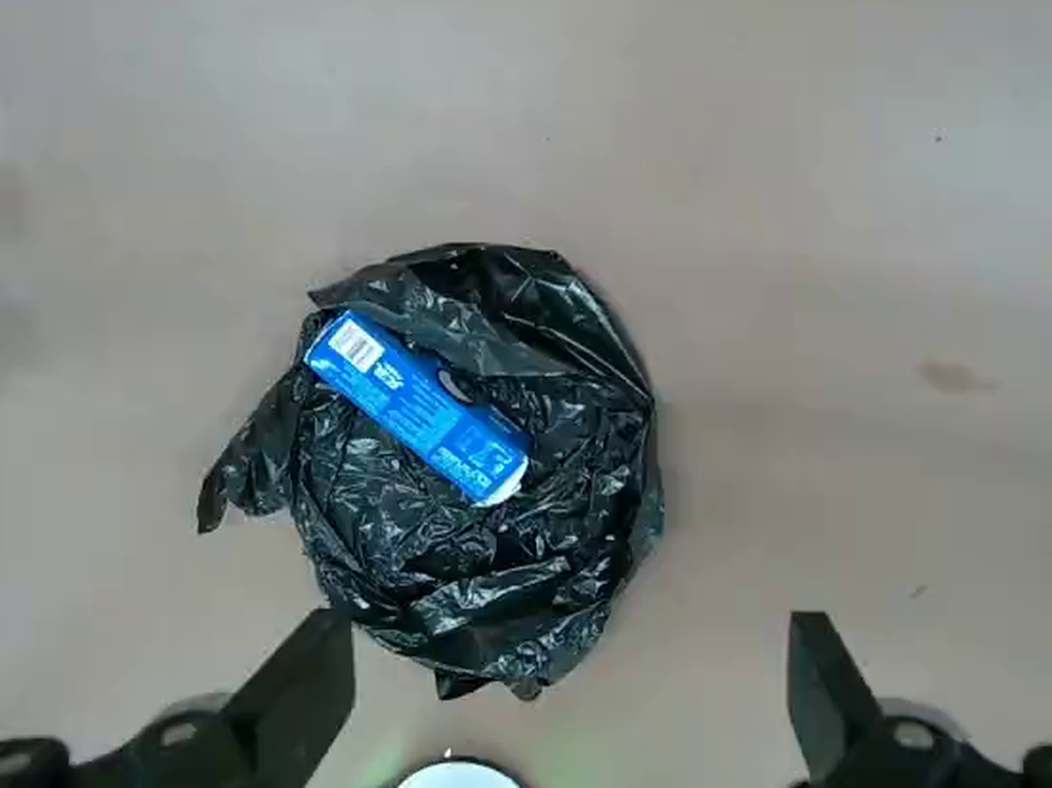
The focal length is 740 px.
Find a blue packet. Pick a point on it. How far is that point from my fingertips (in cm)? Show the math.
Where the fingertips would meet: pixel (575, 622), depth ~ 15.6 cm
Blue packet: pixel (405, 392), depth ~ 55.5 cm
Ahead = object depth - fingertip depth = 55.5 - 15.6 = 39.9 cm
Right of the fingertips ~ -14.8 cm
Down from the fingertips ~ -4.4 cm
Distance = sqrt(ahead**2 + right**2 + down**2) = sqrt(39.9**2 + (-14.8)**2 + (-4.4)**2) = 42.8 cm
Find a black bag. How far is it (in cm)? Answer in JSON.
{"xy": [493, 592], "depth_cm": 63.6}
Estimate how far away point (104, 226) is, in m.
0.58
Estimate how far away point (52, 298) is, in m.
0.60
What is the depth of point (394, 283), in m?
0.51
